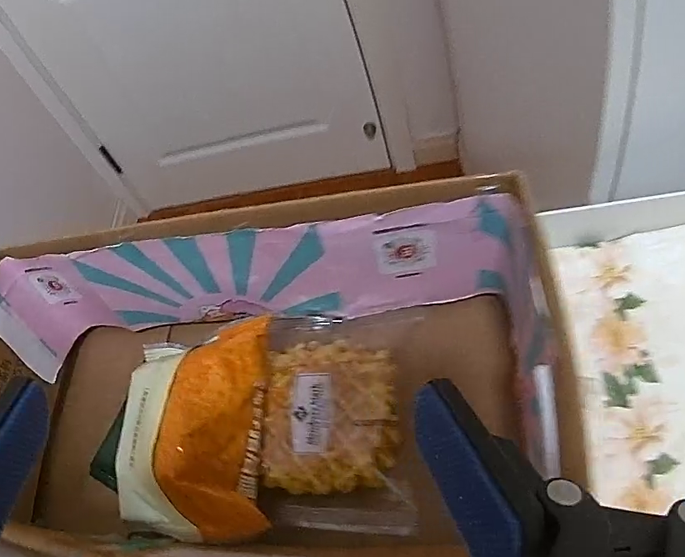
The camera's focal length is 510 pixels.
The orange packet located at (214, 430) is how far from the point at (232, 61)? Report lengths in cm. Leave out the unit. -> 104.1
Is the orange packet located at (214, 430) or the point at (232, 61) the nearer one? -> orange packet located at (214, 430)
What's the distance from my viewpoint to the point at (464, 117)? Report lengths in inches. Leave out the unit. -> 42.5
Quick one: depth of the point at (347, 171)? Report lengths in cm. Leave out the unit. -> 140.0
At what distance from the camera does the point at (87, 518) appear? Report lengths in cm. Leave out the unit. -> 26.4
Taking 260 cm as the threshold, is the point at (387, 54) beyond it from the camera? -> No.
